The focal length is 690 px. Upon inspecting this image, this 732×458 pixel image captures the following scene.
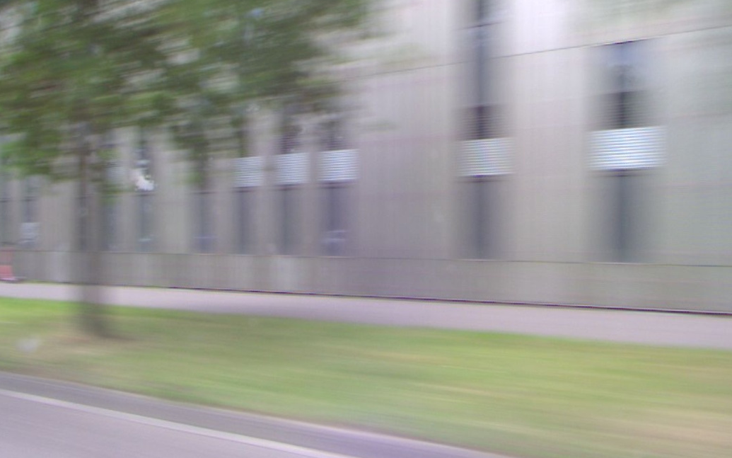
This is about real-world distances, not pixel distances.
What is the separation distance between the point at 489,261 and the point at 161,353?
6932 mm

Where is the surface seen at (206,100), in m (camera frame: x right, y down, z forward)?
(-2.86, -2.21, 12.53)

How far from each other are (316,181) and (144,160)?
607cm

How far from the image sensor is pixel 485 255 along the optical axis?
1334 cm

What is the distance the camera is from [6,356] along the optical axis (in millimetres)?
8017

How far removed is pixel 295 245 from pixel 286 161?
1.90 meters

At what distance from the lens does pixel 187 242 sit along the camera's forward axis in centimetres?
1774

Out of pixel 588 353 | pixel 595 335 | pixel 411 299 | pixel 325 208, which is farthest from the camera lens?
pixel 325 208

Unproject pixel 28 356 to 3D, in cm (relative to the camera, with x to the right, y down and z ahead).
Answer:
(-379, 137, 786)

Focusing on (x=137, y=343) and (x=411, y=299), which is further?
(x=411, y=299)

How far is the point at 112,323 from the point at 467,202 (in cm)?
678

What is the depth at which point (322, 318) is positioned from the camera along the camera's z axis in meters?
11.7

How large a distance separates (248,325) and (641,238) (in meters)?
6.74

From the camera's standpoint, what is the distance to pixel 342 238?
1514 cm

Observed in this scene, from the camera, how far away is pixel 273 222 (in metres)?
16.1

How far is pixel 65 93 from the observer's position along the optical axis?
11953 mm

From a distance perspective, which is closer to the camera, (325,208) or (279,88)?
(279,88)

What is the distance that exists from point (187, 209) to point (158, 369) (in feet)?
36.2

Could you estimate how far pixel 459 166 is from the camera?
44.7 feet

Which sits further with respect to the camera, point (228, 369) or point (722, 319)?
point (722, 319)

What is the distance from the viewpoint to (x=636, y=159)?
12.0 meters

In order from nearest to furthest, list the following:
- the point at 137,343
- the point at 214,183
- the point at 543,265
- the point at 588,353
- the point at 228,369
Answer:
1. the point at 228,369
2. the point at 588,353
3. the point at 137,343
4. the point at 543,265
5. the point at 214,183

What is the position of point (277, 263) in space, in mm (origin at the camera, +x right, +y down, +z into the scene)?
(-2049, 780, 16121)
